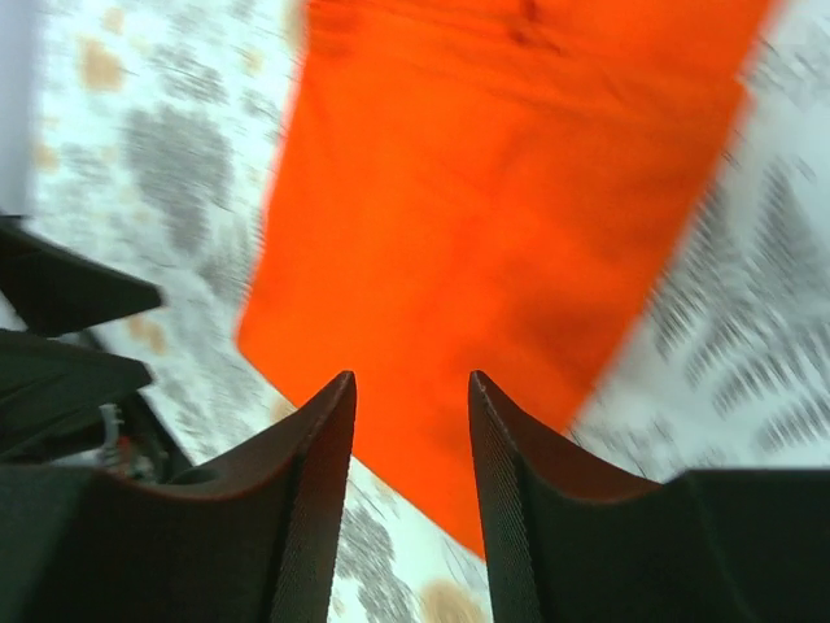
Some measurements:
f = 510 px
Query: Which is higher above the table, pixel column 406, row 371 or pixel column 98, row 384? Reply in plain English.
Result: The one that's higher is pixel column 98, row 384.
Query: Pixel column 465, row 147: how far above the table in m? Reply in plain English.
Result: Measured up from the table, pixel column 465, row 147 is at 0.015 meters.
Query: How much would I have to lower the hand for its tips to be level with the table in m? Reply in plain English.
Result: The tool tip's height over the table is 0.084 meters.
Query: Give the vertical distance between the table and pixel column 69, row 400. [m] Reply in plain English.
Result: Relative to the table, the height of pixel column 69, row 400 is 0.119 meters.
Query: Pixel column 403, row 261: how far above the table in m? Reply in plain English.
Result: Relative to the table, the height of pixel column 403, row 261 is 0.015 meters.
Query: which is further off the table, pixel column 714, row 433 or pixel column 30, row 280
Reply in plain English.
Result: The one that's higher is pixel column 30, row 280.
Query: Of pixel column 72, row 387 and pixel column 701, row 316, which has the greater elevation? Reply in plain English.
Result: The one that's higher is pixel column 72, row 387.
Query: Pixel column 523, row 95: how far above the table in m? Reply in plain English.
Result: Pixel column 523, row 95 is 0.015 meters above the table.
